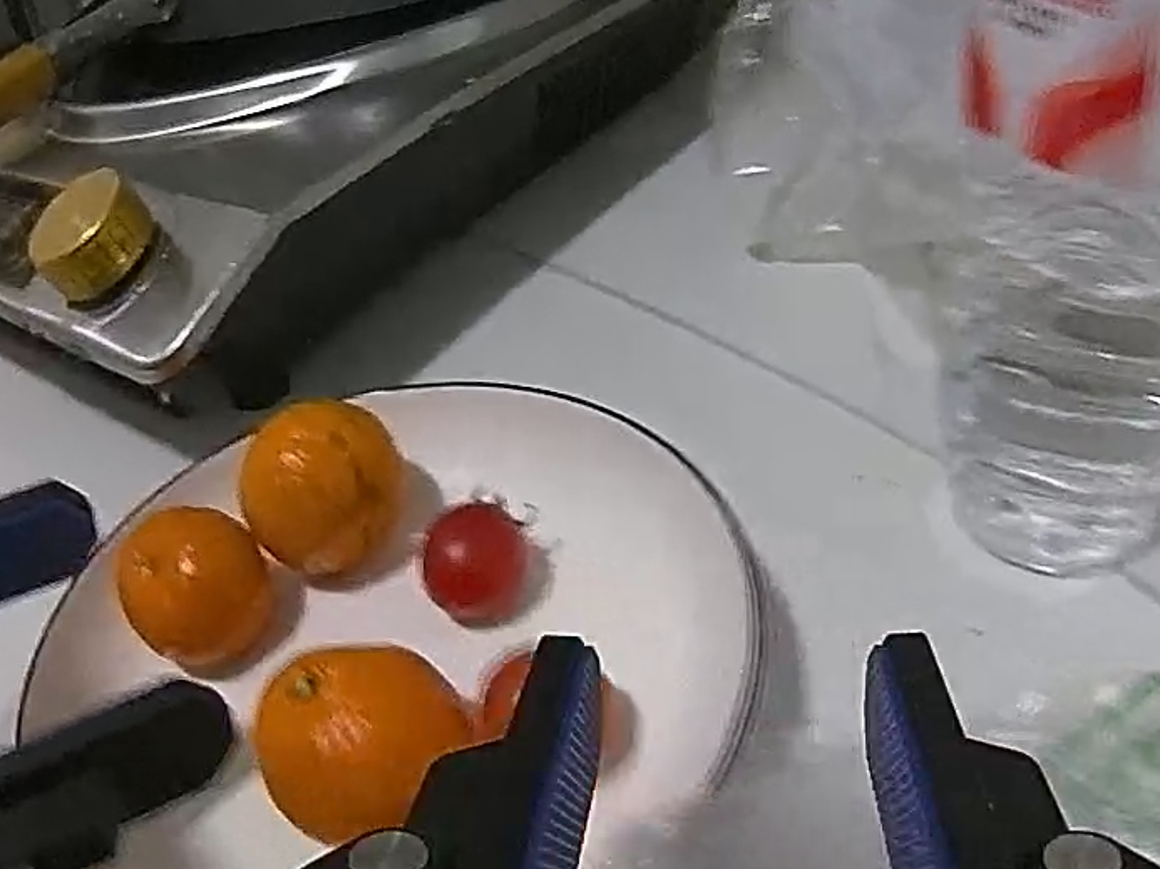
[request] The orange at <349, 729> or the plate at <646, 570>: which one is farther away from the camera?
[reply] The plate is the farther one.
[request] depth of the tomato at <471, 555>
Answer in cm.
[reply] 22.9 cm, roughly.
[request] Grasp planning: width of the tomato at <471, 555>, in cm?
[reply] Roughly 2.7 cm.
